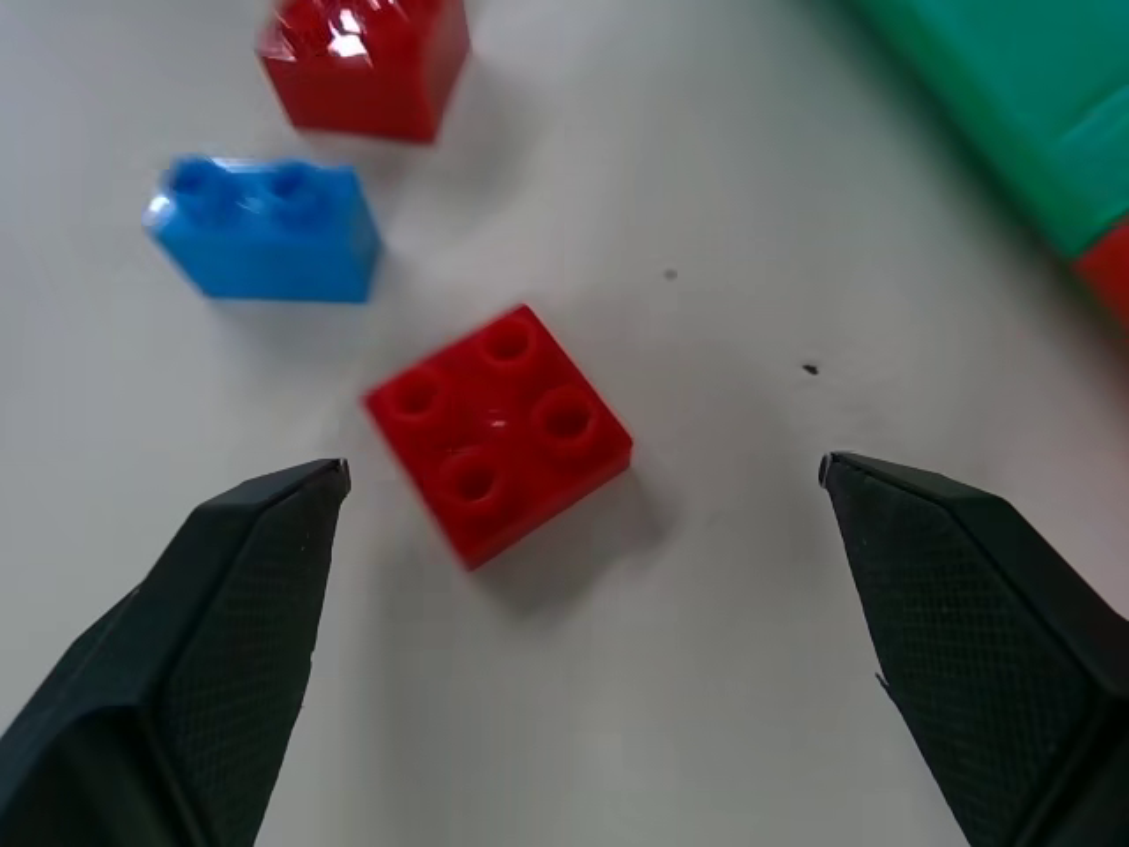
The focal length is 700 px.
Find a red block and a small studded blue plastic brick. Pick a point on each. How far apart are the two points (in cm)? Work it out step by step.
Red block: pixel (500, 431), depth ≈ 10.5 cm
Small studded blue plastic brick: pixel (276, 230), depth ≈ 11.5 cm
Offset in the image plane ≈ 5.1 cm
Depth offset = 11.5 - 10.5 = 1.0 cm
Distance = √(offset in the image plane² + depth offset²) = √(5.1² + 1.0²) = 5.2 cm
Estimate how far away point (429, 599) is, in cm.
11.2
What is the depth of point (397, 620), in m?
0.110
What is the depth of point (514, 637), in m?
0.110
